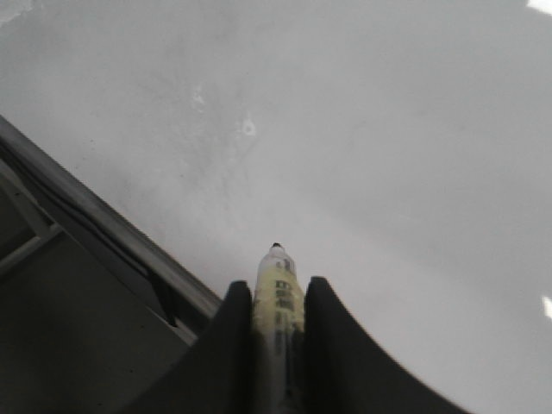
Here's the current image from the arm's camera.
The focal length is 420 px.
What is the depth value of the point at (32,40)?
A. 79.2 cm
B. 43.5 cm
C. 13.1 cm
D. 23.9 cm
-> B
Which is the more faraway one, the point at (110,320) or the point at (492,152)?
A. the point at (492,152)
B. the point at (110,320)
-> B
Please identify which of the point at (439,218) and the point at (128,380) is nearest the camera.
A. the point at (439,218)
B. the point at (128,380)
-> A
